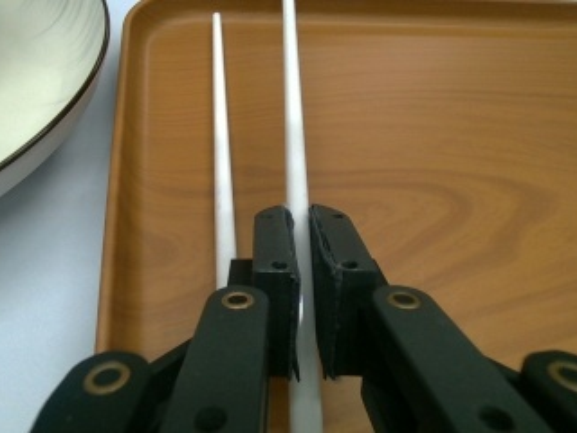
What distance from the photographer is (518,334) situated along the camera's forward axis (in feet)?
0.396

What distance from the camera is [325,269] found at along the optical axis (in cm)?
8.3

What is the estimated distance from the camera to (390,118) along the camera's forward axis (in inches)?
6.58

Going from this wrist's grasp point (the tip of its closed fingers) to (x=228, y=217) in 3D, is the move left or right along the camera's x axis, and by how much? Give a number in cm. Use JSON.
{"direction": "left", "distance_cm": 1.9}

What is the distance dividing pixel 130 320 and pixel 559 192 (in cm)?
16.1

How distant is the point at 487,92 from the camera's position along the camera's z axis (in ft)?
0.620

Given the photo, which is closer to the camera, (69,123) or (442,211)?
(69,123)

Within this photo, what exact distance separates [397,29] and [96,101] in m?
0.154

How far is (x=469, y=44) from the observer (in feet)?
0.693

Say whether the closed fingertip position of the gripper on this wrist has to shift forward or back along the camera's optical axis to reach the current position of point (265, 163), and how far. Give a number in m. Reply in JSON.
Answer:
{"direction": "forward", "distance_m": 0.027}

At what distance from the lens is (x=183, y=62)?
0.166 meters

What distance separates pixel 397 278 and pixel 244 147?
0.070 m

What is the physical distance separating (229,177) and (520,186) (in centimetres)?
11.1

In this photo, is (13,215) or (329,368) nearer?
(329,368)

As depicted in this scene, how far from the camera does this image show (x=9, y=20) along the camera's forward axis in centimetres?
15.0

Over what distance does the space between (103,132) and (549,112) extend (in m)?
0.194

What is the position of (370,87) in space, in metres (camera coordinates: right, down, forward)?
(0.036, -0.057, 0.177)

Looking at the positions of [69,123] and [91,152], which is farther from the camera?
[91,152]

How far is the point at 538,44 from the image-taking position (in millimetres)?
223

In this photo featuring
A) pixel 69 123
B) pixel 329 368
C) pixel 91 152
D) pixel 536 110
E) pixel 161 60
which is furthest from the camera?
pixel 536 110

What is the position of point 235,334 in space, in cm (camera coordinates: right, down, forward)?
(-0.9, 1.9, 6.2)

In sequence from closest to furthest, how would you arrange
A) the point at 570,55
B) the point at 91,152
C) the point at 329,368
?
the point at 329,368
the point at 91,152
the point at 570,55

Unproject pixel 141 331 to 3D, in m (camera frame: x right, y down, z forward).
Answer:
(-0.039, 0.030, 0.101)

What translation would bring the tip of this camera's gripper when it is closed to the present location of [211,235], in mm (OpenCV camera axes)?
(-25, -2, 7)

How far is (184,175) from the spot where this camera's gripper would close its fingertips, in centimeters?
4.6

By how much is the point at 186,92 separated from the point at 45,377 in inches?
4.40

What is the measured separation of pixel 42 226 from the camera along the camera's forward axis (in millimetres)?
116
